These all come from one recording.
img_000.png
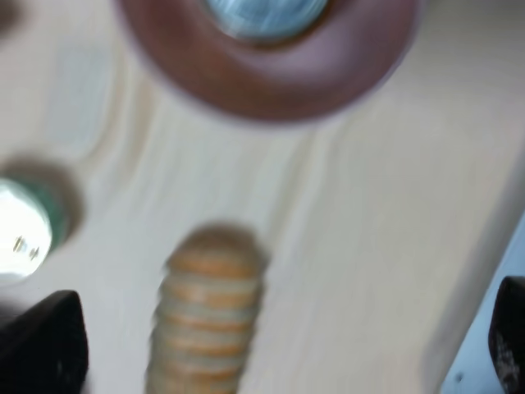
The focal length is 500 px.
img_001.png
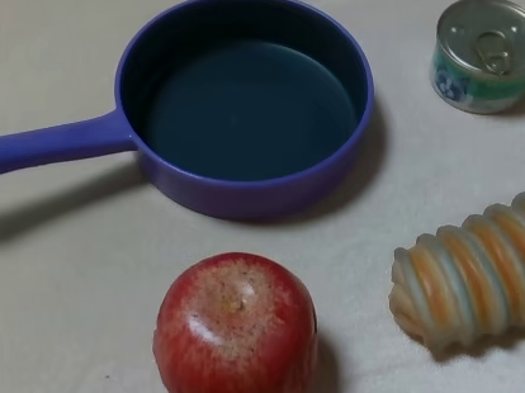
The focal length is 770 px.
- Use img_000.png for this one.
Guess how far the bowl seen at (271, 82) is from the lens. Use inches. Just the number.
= 12.0
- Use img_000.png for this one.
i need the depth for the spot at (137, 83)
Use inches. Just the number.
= 12.2
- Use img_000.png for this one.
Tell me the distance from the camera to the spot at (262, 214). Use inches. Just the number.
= 12.9
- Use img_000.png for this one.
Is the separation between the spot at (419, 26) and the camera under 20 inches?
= Yes
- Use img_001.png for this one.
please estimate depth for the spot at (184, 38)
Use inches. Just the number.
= 18.9
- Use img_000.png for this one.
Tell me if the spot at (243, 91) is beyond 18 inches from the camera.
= No
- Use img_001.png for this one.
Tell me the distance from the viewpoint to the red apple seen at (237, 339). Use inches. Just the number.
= 12.3
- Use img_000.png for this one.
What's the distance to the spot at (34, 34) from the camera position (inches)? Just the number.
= 11.9
